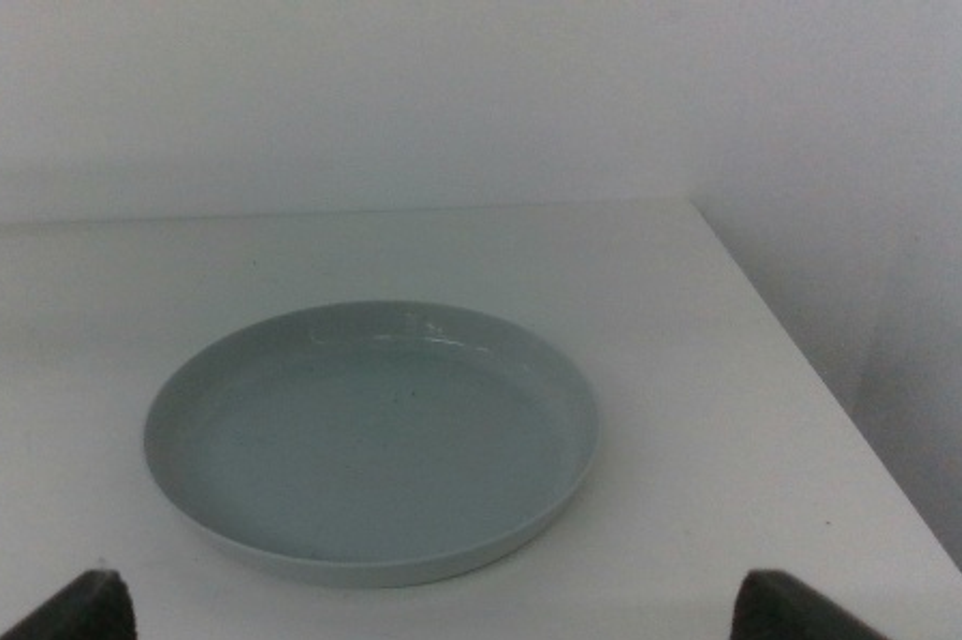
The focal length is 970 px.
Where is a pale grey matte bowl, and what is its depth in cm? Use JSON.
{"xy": [372, 432], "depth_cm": 41.0}
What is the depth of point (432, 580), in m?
0.339
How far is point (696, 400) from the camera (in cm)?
43.2
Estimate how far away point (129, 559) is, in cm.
35.7
